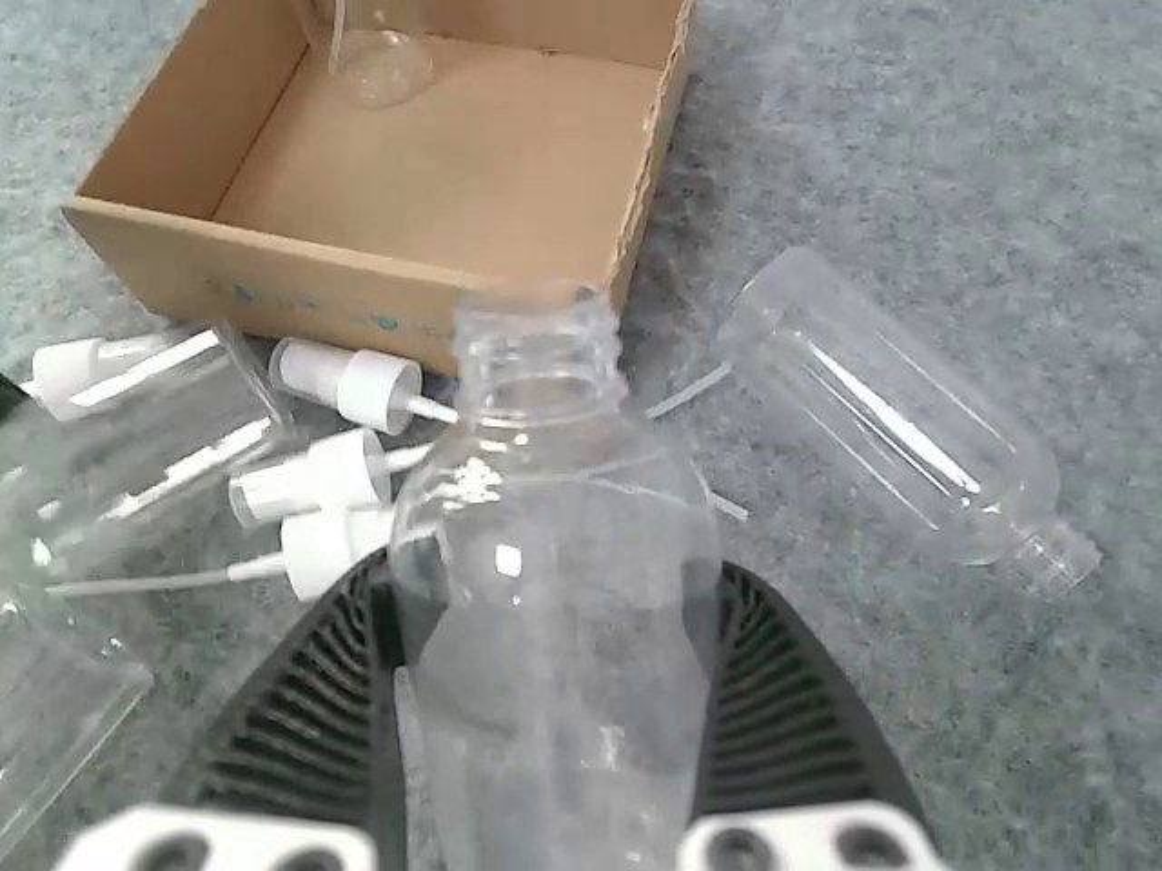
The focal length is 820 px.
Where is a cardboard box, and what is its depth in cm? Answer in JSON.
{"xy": [364, 274], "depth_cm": 21.9}
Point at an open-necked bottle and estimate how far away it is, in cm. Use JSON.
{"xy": [545, 470], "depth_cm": 11.1}
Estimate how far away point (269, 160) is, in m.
0.317
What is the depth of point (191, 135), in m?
0.284
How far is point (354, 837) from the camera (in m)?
0.076
